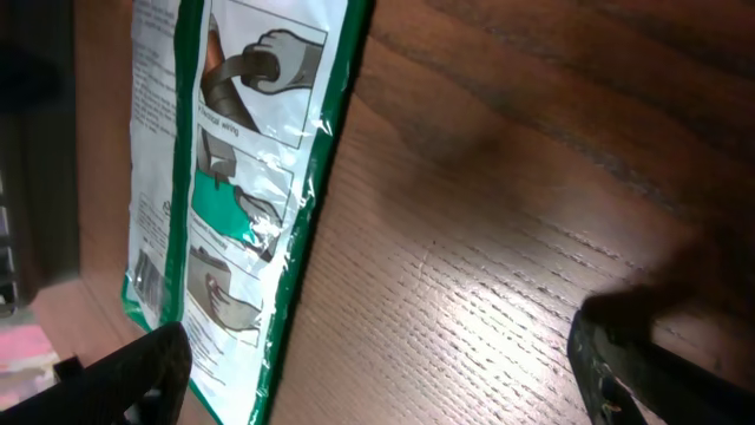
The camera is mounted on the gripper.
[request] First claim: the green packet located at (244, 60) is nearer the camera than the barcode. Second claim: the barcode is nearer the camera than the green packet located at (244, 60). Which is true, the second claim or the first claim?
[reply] the first claim
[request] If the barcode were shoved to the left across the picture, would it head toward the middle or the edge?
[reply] the edge
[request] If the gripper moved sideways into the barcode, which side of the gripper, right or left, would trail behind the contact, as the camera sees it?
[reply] right
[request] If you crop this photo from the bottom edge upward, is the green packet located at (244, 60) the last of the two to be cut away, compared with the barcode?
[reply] yes
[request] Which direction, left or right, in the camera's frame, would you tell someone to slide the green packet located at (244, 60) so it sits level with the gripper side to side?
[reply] right
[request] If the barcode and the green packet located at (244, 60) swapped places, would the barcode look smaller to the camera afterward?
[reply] no
